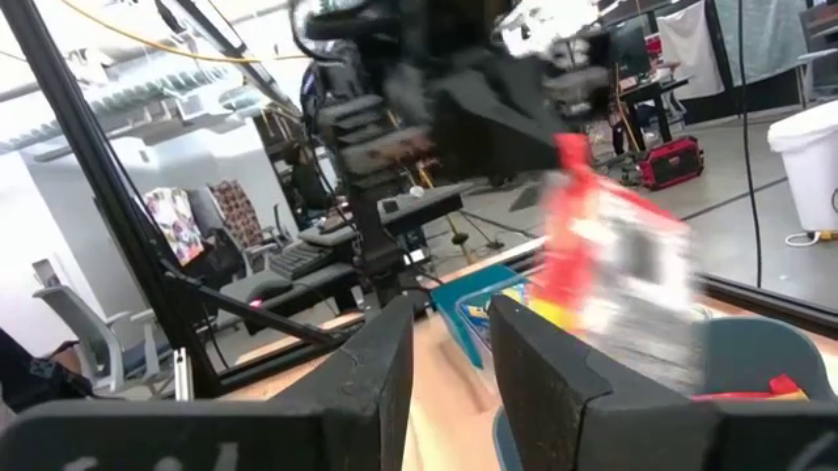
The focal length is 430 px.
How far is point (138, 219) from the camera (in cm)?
69.2
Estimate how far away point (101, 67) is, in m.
3.715
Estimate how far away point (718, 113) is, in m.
5.068
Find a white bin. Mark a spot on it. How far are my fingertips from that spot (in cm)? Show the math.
Where the fingertips would meet: at (457, 311), depth: about 10.9 cm
White bin: at (801, 135), depth: about 205.1 cm
Forward = object depth - fingertip depth = 205.1 - 10.9 = 194.2 cm
Right of the fingertips: about 187.3 cm
Down from the fingertips: about -52.3 cm
Distance = sqrt(forward^2 + right^2 + down^2) = sqrt(194.2^2 + 187.3^2 + (-52.3)^2) = 274.8 cm
